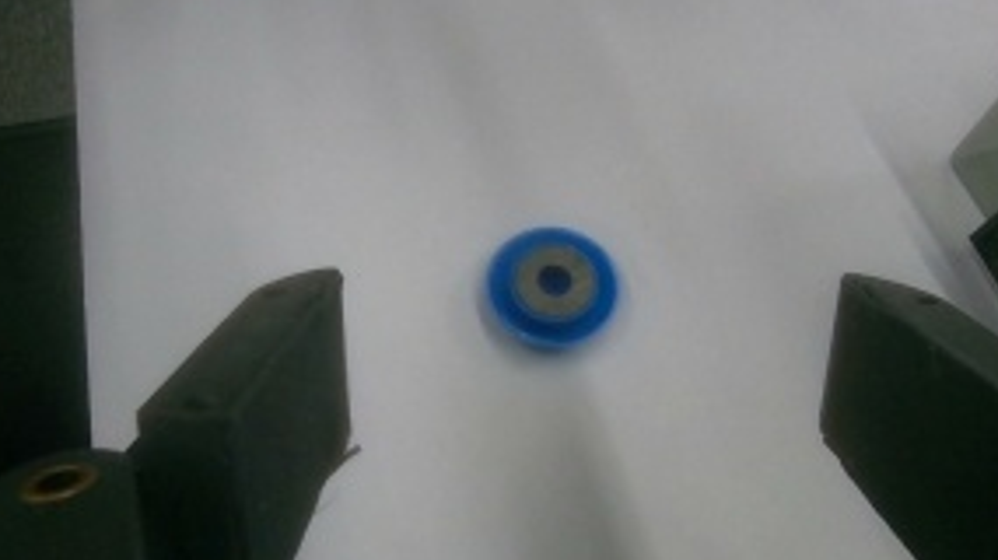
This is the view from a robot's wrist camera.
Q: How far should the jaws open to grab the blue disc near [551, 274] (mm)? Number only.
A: 28
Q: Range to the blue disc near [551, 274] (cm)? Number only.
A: 17.1
